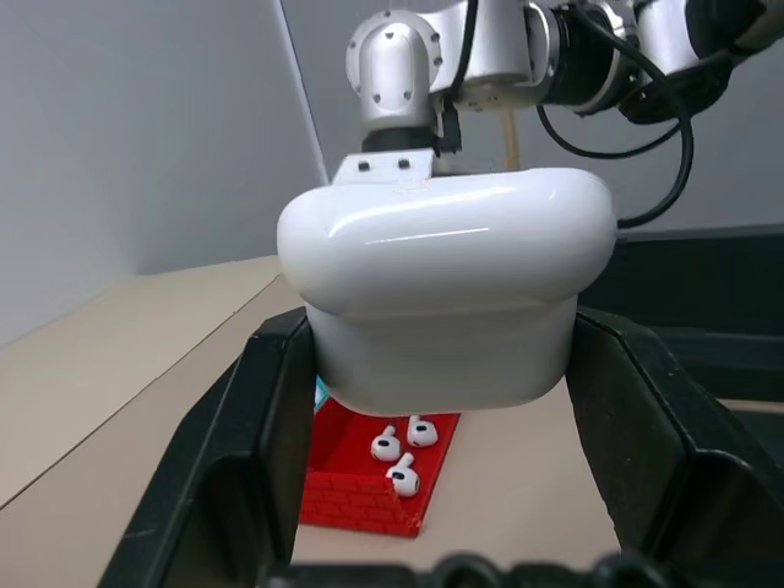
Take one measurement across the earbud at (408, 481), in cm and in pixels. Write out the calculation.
Physical size ≈ 1.7 cm
Opposite edges: (398, 463), (415, 493)
Size in the image = √((415 - 398)² + (493 - 463)²) = 34 px
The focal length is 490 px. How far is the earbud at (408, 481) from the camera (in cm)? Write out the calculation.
Depth = focal length × physical size / size in the image = 490 × 1.7 / 34 = 24.5 cm
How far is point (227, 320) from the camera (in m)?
0.55
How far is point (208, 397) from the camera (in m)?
0.07
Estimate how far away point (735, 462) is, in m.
0.06
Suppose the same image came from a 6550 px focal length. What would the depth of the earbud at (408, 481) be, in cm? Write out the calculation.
Depth = focal length × physical size / size in the image = 6550 × 1.7 / 34 = 327.5 cm
